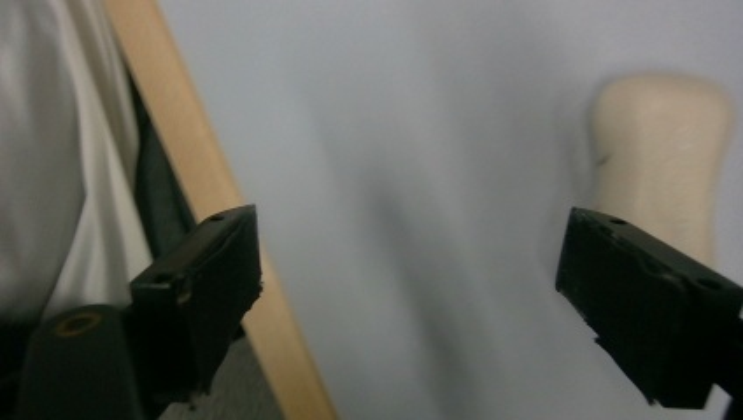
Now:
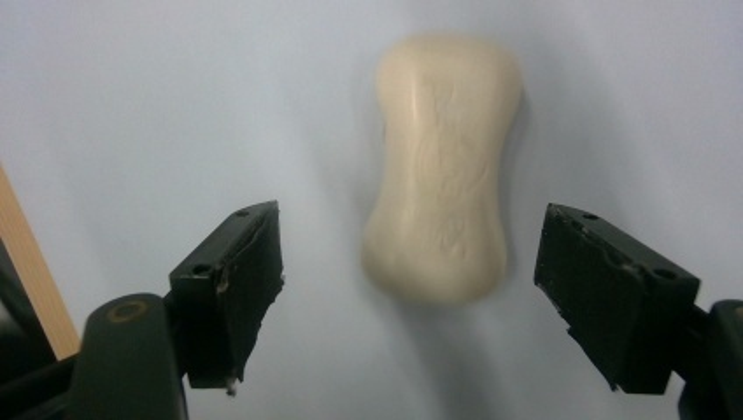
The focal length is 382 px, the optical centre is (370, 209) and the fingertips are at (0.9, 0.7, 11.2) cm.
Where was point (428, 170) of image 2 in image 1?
[660, 193]
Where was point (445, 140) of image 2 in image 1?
[677, 168]
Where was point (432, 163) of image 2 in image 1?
[664, 187]
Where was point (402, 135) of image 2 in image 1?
[633, 162]
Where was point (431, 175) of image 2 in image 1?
[663, 198]
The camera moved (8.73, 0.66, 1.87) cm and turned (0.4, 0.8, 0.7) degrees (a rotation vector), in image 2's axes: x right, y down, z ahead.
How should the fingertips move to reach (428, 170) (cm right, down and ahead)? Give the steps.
In image 1: (660, 193)
Lens distortion: small
Corrected for the turn = (660, 193) rotated by (-0.4, -0.8, -0.7) degrees = (651, 192)
Disparity in x = 651 - 428 = 223 px
Pixels from centre = 651 - 370 = 281 px
Depth = (focal length * move right - pixels from centre * move ahead) / disparity = (382 * 8.73 - 281 * 1.87) / 223 = (3334.86 - 525.47) / 223 = 2809.39 / 223 = 12.6 cm
Right of the camera = (x - centre x) * depth / focal length = (428 - 370) * 12.6 / 382 = 1.9 cm
Down from the camera = (y - centre y) * depth / focal length = (170 - 209) * 12.6 / 382 = -1.3 cm
Offset = (right, down, depth) - fingertips = (1.9, -1.3, 12.6) - (0.9, 0.7, 11.2) = (1.0, -2.0, 1.4) cm
Between the fingers? no
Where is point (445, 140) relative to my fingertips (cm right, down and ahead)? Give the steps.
In image 1: (677, 168)
Lens distortion: small
Corrected for the turn = (677, 168) rotated by (-0.4, -0.8, -0.7) degrees = (668, 167)
Disparity in x = 668 - 445 = 223 px
Pixels from centre = 668 - 370 = 298 px
Depth = (focal length * move right - pixels from centre * move ahead) / disparity = (382 * 8.73 - 298 * 1.87) / 223 = (3334.86 - 557.26) / 223 = 2777.6 / 223 = 12.5 cm
Right of the camera = (x - centre x) * depth / focal length = (445 - 370) * 12.5 / 382 = 2.5 cm
Down from the camera = (y - centre y) * depth / focal length = (140 - 209) * 12.5 / 382 = -2.3 cm
Offset = (right, down, depth) - fingertips = (2.5, -2.3, 12.5) - (0.9, 0.7, 11.2) = (1.6, -3.0, 1.3) cm
Between the fingers? no
